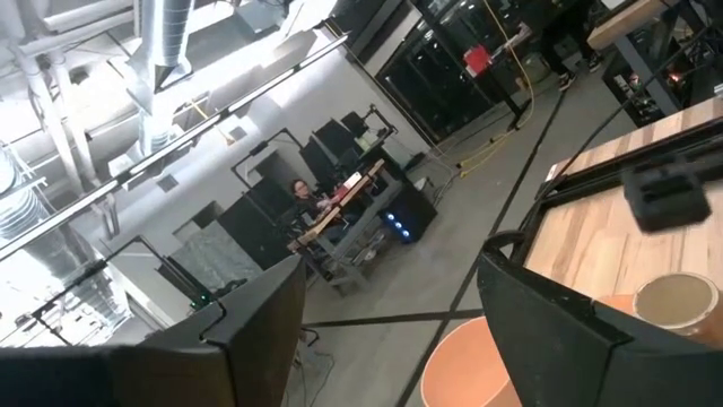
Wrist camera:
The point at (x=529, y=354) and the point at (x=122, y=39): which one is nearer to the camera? point at (x=529, y=354)
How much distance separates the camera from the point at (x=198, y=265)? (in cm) 427
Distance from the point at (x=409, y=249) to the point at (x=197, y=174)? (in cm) 271
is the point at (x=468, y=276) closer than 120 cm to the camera no
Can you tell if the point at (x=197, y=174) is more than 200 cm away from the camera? yes
